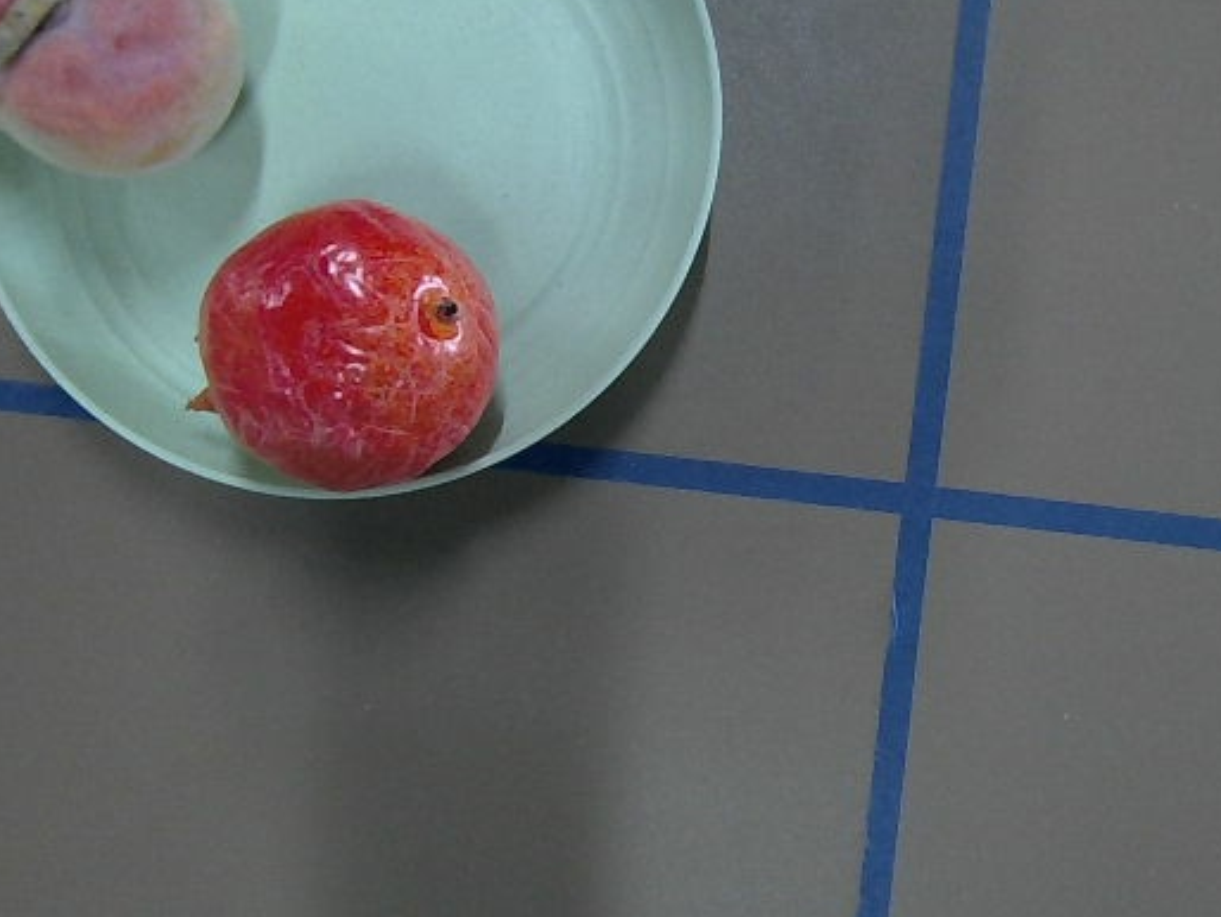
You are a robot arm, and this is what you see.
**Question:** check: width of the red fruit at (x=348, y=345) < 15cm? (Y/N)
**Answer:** Y.

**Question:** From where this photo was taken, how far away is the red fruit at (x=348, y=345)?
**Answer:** Around 281mm.

